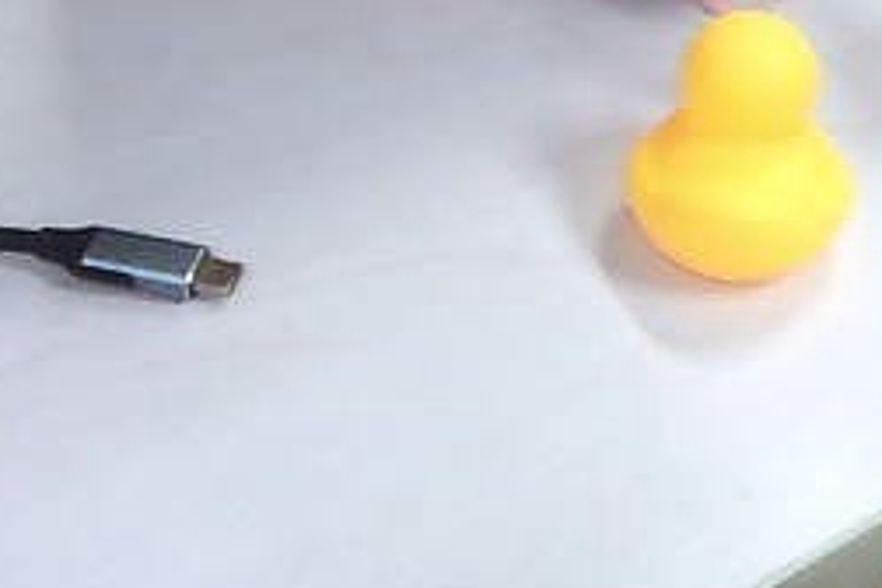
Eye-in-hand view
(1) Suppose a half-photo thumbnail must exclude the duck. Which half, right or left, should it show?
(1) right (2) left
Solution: (2) left
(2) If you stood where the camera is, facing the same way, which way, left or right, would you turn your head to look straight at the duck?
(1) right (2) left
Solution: (1) right
